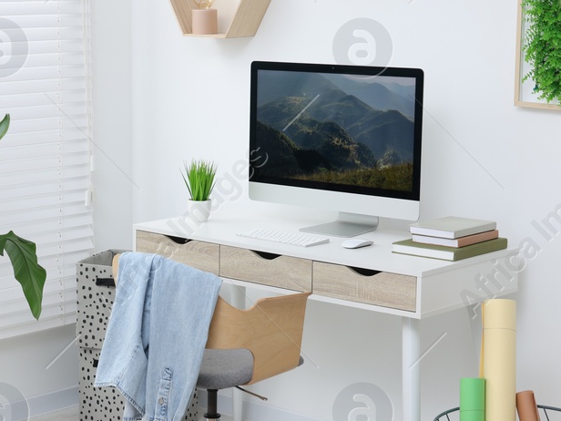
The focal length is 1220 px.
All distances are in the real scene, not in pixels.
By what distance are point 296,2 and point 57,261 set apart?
136cm

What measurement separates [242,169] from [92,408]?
107 cm

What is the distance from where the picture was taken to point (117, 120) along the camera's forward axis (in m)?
4.93

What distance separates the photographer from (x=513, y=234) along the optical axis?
12.9 ft

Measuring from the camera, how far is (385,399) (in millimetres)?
4327

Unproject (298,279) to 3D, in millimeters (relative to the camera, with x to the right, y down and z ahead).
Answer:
(53, 212, 3785)

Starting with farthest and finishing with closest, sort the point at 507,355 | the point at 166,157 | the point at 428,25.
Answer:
1. the point at 166,157
2. the point at 428,25
3. the point at 507,355

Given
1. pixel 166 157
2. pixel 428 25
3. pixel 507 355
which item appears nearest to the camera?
pixel 507 355

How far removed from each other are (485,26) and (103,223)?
70.8 inches

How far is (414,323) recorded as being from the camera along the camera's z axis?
3581 millimetres

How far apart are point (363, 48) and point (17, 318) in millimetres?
1629

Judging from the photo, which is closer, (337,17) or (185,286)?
(185,286)

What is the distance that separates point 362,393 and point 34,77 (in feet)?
5.53

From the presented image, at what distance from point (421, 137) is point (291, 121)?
53cm

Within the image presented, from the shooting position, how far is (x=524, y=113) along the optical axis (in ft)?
12.7

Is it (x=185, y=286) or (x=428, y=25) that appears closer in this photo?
(x=185, y=286)

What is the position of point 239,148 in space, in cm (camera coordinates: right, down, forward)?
(-16, -23, 465)

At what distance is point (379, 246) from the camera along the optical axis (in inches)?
152

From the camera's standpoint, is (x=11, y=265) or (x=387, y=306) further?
(x=11, y=265)

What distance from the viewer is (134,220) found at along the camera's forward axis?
5053 millimetres

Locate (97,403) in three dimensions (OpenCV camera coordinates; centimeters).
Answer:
(-69, 73, 456)

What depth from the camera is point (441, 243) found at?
3678mm

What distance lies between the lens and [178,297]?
3.43m
